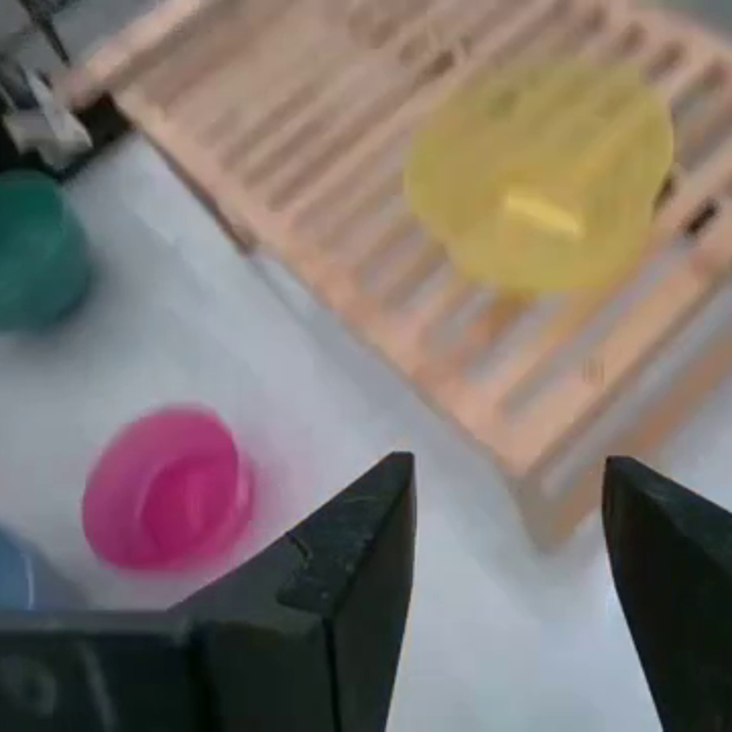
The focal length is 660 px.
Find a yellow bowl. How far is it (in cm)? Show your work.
Position in the image: (543, 167)
Edge pixels: (405, 177), (665, 177)
Size in pixels = 665 − 405 = 260 px
Real size ≈ 11.8 cm
Distance from the camera = focal length × real size ÷ size in pixels = 660 × 11.8 ÷ 260 = 30.0 cm
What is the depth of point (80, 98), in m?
0.766
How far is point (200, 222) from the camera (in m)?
0.650
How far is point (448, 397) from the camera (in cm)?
30.0
